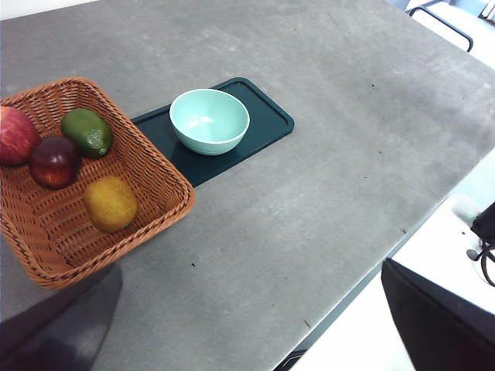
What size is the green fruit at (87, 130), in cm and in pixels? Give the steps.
Actual span ≈ 7.5 cm
Opposite edges: (70, 111), (106, 152)
Apparent span = √((106 - 70)² + (152 - 111)²) = 55 px
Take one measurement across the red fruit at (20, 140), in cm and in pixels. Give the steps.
Actual span ≈ 6.8 cm
Opposite edges: (20, 110), (20, 163)
Apparent span = 163 - 110 = 53 px
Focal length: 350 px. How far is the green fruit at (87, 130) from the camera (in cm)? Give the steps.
Distance from the camera = focal length × actual span / apparent span = 350 × 7.5 / 55 = 47.7 cm
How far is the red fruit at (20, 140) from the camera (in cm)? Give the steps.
Distance from the camera = focal length × actual span / apparent span = 350 × 6.8 / 53 = 44.9 cm
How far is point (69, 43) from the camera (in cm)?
66.7
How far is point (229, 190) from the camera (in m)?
0.528
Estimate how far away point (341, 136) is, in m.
0.640
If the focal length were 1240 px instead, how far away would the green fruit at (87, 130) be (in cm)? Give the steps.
Distance from the camera = focal length × actual span / apparent span = 1240 × 7.5 / 55 = 169.1 cm
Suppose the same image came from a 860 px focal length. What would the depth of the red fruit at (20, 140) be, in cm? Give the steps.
Distance from the camera = focal length × actual span / apparent span = 860 × 6.8 / 53 = 110.3 cm
